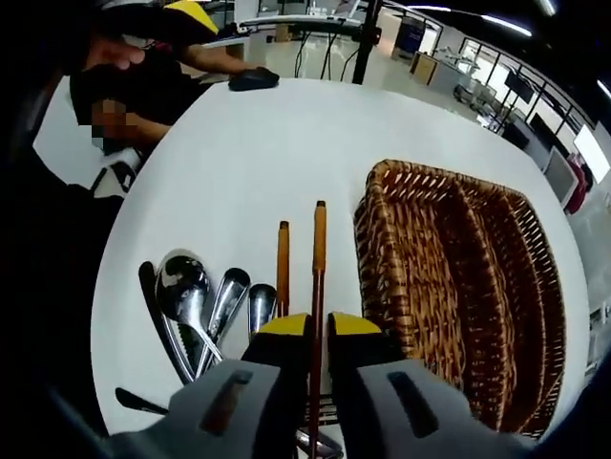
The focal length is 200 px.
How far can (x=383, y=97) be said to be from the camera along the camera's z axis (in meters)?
0.334

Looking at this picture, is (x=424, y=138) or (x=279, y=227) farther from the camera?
(x=424, y=138)

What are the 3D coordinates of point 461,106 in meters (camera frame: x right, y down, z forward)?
(3.141, -2.516, 2.971)

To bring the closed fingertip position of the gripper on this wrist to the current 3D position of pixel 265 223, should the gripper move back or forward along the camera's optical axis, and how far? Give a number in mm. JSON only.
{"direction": "forward", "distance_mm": 30}

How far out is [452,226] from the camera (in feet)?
0.477

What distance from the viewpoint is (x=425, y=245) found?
155 millimetres

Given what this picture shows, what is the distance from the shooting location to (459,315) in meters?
0.120

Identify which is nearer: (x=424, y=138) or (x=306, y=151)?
(x=306, y=151)

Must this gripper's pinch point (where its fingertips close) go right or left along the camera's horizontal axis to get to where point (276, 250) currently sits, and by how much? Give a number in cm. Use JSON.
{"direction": "left", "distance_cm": 4.1}

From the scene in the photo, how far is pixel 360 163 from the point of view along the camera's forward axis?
20.9cm

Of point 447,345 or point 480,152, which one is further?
point 480,152

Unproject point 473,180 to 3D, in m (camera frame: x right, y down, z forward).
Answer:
(0.150, -0.041, 0.147)

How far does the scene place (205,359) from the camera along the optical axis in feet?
0.306

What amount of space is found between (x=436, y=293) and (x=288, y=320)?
4.53 inches

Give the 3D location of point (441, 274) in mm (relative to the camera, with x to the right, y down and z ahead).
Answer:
(104, 43, 140)

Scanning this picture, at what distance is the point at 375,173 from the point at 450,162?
0.201 meters

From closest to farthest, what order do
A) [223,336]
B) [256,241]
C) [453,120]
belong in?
[223,336] < [256,241] < [453,120]

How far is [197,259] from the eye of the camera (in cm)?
13.2

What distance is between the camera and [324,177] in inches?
7.51

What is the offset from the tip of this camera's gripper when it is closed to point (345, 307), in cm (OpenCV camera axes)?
(0.8, 0.3, 0.1)

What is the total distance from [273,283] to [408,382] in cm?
10.6

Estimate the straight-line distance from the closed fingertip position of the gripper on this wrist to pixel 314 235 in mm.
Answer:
52

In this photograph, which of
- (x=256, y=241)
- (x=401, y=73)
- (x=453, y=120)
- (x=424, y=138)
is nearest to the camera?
(x=256, y=241)

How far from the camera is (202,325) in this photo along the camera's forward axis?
10.6 cm

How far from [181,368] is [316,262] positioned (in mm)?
127

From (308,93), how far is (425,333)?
0.371m

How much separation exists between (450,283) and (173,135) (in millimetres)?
369
